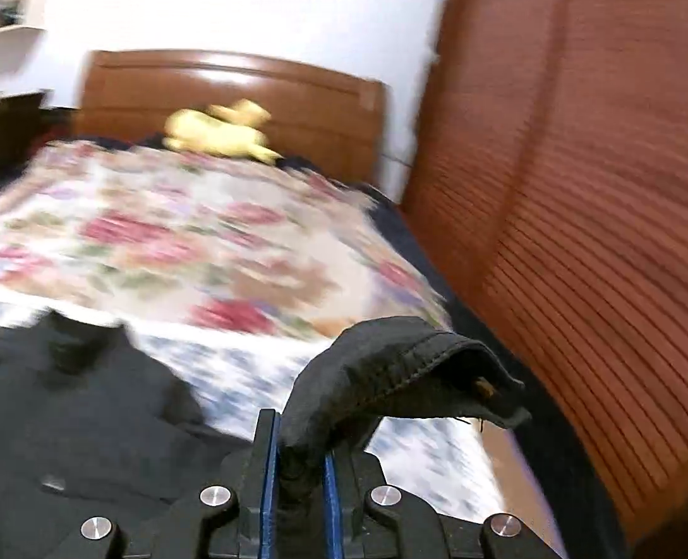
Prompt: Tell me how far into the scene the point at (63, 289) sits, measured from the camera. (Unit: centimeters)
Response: 59.7 cm.

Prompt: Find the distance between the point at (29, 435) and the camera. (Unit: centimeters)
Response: 31.2 cm.

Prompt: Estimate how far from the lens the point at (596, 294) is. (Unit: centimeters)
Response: 59.3 cm.

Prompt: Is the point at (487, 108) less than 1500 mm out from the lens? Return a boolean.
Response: True

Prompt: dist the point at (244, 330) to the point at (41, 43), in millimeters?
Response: 2100 mm.

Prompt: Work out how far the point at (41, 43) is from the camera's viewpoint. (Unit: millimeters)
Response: 1327 mm.

